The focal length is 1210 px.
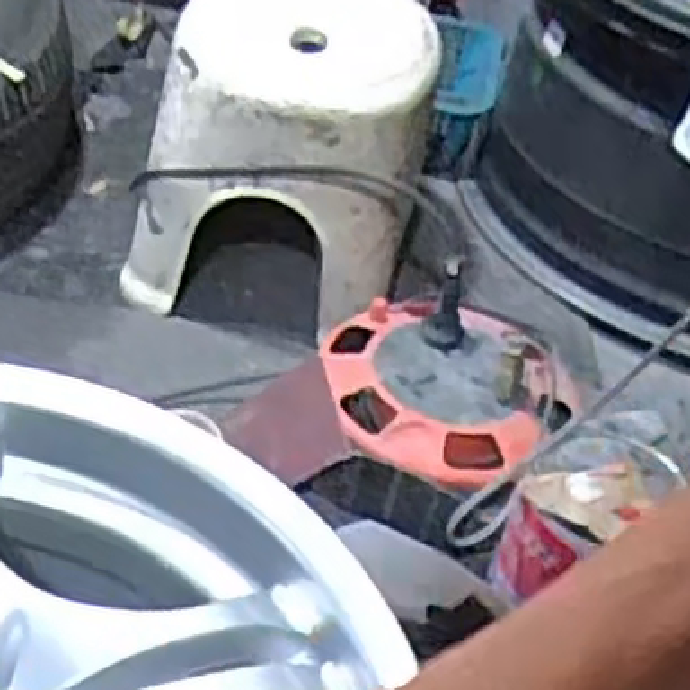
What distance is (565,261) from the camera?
3.839 ft

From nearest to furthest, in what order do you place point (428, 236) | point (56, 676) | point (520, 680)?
1. point (520, 680)
2. point (56, 676)
3. point (428, 236)

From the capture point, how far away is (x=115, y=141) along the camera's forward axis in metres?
1.24

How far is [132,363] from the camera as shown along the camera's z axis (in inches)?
39.37

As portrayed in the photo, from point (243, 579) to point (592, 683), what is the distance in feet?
0.77

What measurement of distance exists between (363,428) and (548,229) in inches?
14.82

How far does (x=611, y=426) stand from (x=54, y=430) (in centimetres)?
59.6

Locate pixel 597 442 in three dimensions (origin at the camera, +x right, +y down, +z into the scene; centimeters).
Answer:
(16.7, 6.6, 83.4)

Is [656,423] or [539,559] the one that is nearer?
[539,559]

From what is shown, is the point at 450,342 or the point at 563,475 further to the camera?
the point at 450,342

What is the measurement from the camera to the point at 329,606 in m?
0.57

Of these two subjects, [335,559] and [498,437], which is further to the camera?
[498,437]

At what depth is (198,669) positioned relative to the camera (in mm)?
543

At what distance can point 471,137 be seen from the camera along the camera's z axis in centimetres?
123.3

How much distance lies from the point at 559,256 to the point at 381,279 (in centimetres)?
22.7

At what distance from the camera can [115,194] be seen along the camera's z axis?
46.09 inches

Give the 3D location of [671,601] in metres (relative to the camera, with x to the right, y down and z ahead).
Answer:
(0.104, 0.083, 0.405)

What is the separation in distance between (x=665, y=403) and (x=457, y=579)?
42.6 centimetres

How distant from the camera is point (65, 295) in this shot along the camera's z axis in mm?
1054

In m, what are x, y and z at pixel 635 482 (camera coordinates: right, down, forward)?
(0.187, 0.090, 0.814)

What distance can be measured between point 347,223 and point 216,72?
0.16 m

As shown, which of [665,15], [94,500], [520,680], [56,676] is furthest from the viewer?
[665,15]

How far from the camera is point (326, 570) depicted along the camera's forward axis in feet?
1.87
